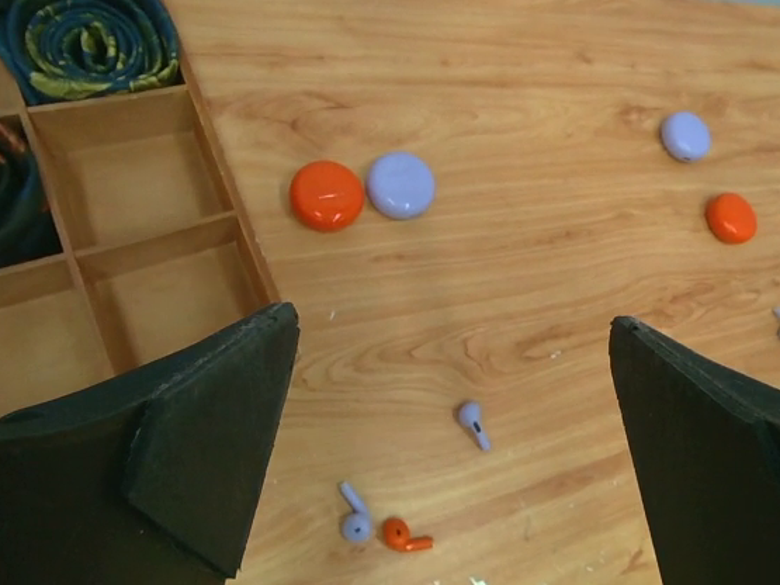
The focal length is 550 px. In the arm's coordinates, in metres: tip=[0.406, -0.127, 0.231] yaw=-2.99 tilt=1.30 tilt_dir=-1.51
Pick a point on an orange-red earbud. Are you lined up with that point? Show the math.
Orange-red earbud: pixel (397, 536)
Spot straight below the gripper: (331, 414)
Gap right in the image ~ 0.044 m
Gap up in the image ~ -0.067 m
Image right, in the arm's axes = (cos(yaw), sin(yaw)) = (cos(-2.99), sin(-2.99)) = (-0.989, -0.151)
Image up, in the arm's axes = (-sin(yaw), cos(yaw)) = (0.151, -0.989)
Move = gap right * image right + gap up * image up = 0.044 * (-0.989, -0.151) + (-0.067) * (0.151, -0.989) = (-0.054, 0.060) m
New position = tip + move = (0.406, -0.127) + (-0.054, 0.060) = (0.352, -0.067) m
Distance to move = sqrt((-0.054)**2 + 0.060**2) = 0.081 m
Lined up (within 0.02 m)? 0.081 >= 0.02, so no
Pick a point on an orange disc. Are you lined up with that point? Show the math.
Orange disc: pixel (325, 190)
Spot straight below the gripper: (331, 414)
Gap right in the image ~ -0.025 m
Gap up in the image ~ 0.137 m
Image right, in the arm's axes = (cos(yaw), sin(yaw)) = (cos(-2.99), sin(-2.99)) = (-0.989, -0.151)
Image up, in the arm's axes = (-sin(yaw), cos(yaw)) = (0.151, -0.989)
Move = gap right * image right + gap up * image up = -0.025 * (-0.989, -0.151) + 0.137 * (0.151, -0.989) = (0.045, -0.132) m
New position = tip + move = (0.406, -0.127) + (0.045, -0.132) = (0.451, -0.259) m
Distance to move = sqrt(0.045**2 + (-0.132)**2) = 0.139 m
Lined up (within 0.02 m)? 0.139 >= 0.02, so no
